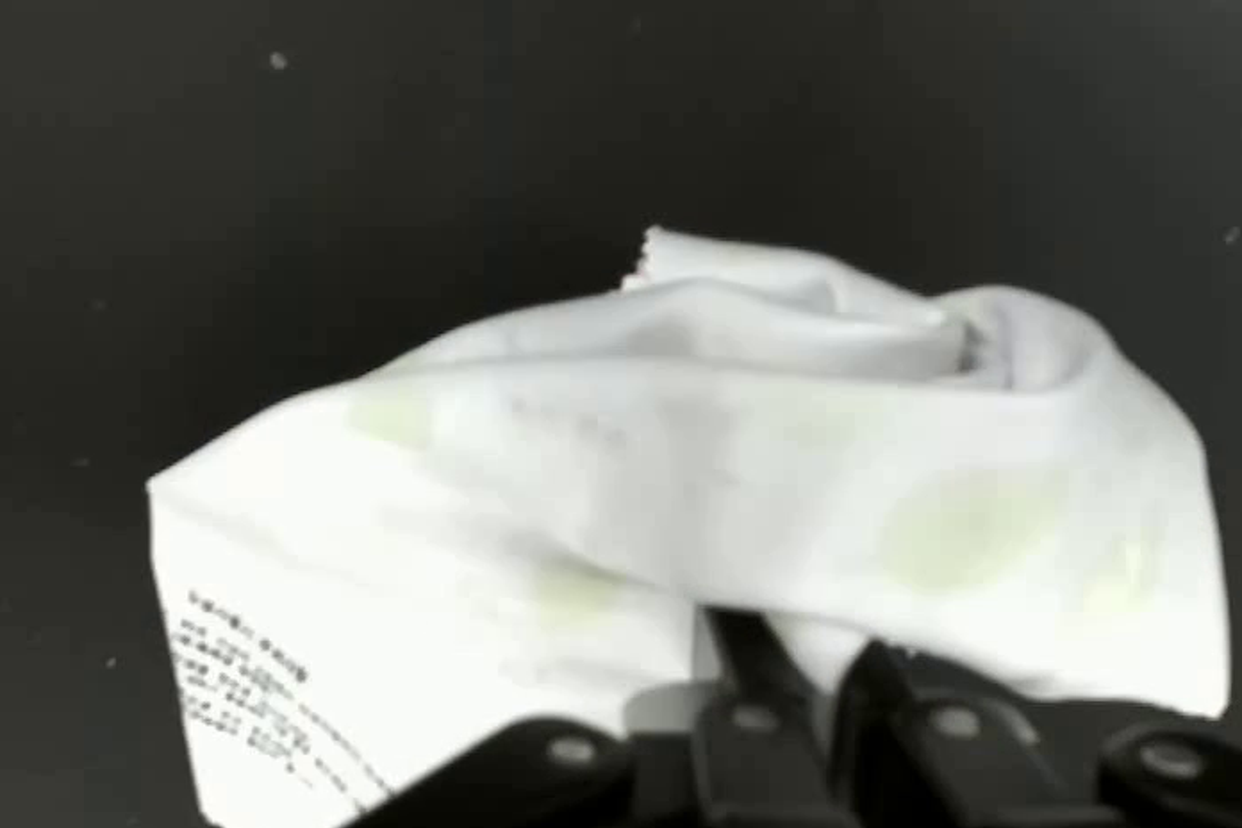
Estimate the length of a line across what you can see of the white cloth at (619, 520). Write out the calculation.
Actual span ≈ 14.1 cm
Endpoints: (159, 590), (1195, 434)
Apparent span = √((1195 − 159)² + (590 − 434)²) = 1048 px
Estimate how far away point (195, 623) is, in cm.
18.9
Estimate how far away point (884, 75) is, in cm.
19.5
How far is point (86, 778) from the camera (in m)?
0.26
